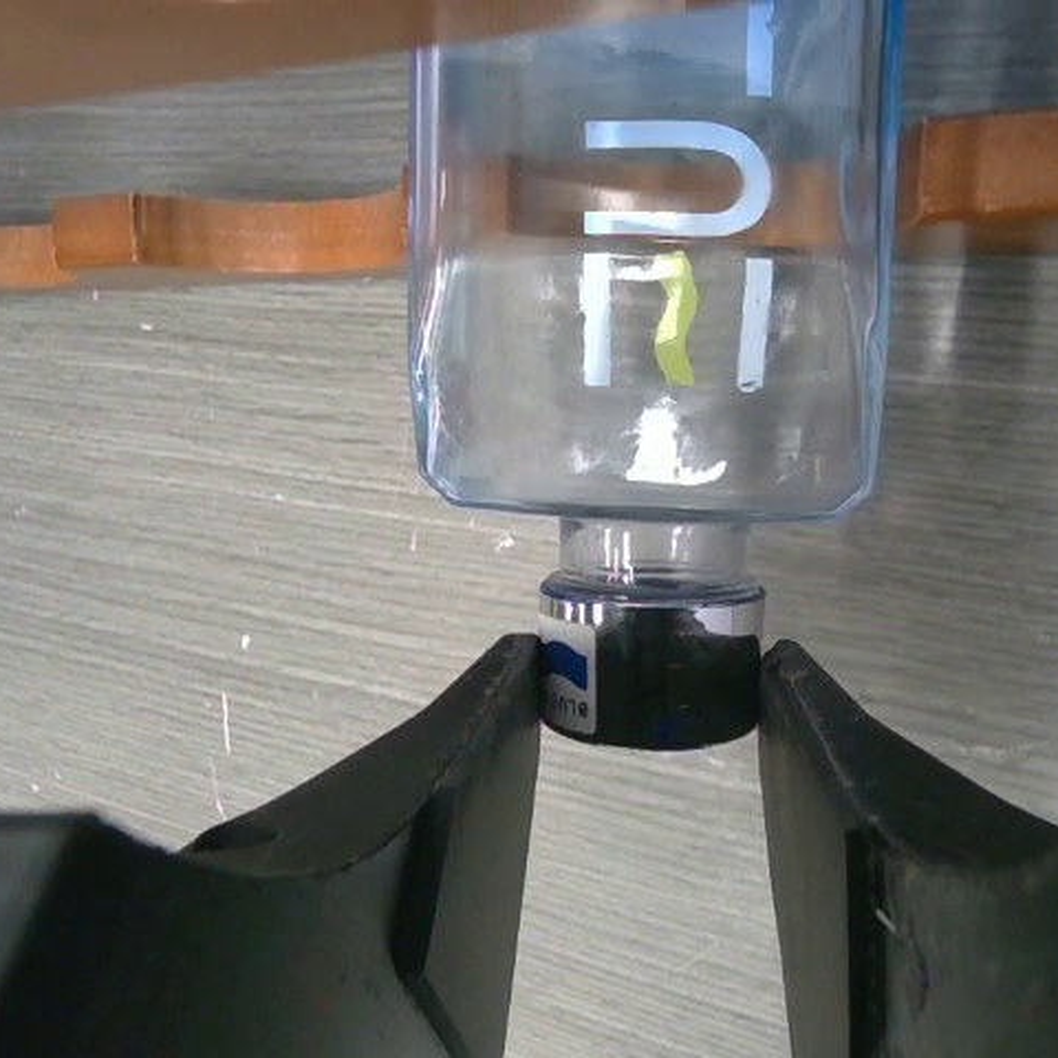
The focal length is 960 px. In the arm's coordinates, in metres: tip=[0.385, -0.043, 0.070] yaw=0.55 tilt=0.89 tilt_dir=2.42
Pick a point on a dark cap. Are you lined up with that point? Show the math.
Dark cap: pixel (651, 684)
Spot straight below the gripper: (646, 656)
Offset right in the image ≈ 0.008 m
Offset up in the image ≈ -0.001 m
Image right, in the arm's axes = (cos(yaw), sin(yaw)) = (cos(0.55), sin(0.55)) = (0.853, 0.523)
Image up, in the arm's axes = (-sin(yaw), cos(yaw)) = (-0.523, 0.853)
Move = offset right × image right + offset up × image up = 0.008 × (0.853, 0.523) + (-0.001) × (-0.523, 0.853) = (0.007, 0.003) m
Target = tip + move = (0.385, -0.043) + (0.007, 0.003) = (0.392, -0.040) m
Distance to move = √(0.007² + 0.003²) = 0.008 m
Lined up (within 0.02 m)? 0.008 < 0.02, so yes
